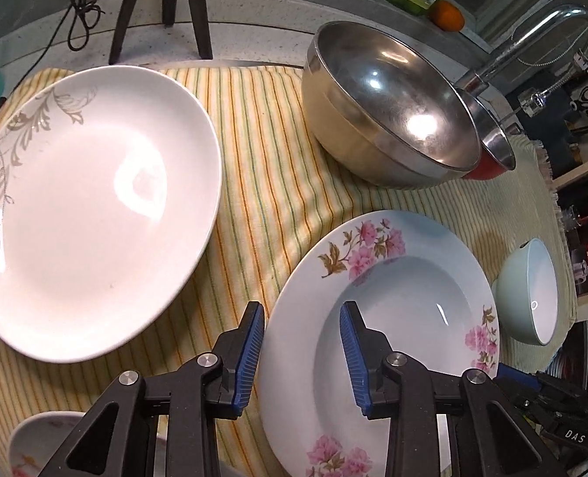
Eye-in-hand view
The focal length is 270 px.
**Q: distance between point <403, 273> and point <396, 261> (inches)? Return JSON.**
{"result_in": 0.5}

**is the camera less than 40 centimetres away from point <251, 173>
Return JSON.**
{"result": true}

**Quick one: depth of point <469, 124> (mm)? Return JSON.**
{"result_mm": 171}

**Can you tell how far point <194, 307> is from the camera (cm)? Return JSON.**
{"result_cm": 13.2}

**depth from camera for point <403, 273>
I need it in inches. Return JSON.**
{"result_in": 6.6}

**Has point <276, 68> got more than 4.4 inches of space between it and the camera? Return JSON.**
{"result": true}

